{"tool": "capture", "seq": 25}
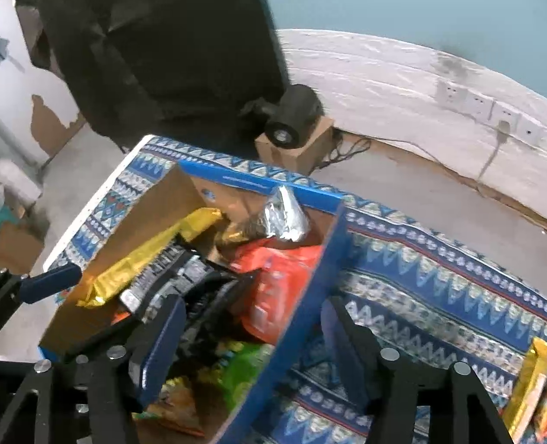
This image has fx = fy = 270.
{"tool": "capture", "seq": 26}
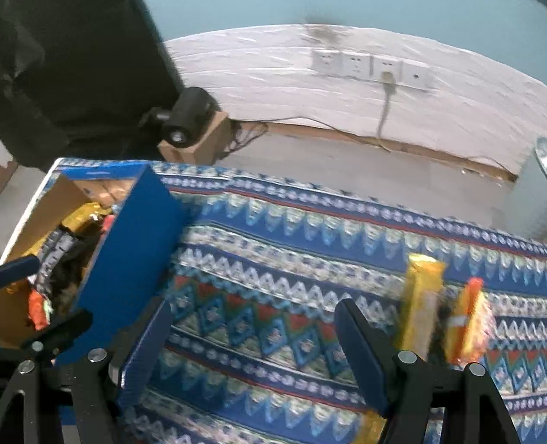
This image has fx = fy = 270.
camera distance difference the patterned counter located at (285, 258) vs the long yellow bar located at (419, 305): 74 mm
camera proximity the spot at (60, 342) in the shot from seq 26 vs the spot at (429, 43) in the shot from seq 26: the spot at (60, 342) in the shot from seq 26
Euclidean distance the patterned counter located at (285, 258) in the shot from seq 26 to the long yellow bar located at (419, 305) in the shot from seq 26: 156 mm
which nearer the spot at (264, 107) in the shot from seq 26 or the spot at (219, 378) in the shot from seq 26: the spot at (219, 378) in the shot from seq 26
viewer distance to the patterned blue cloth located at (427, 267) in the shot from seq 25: 266 mm
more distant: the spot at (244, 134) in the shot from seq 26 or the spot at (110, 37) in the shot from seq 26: the spot at (244, 134) in the shot from seq 26
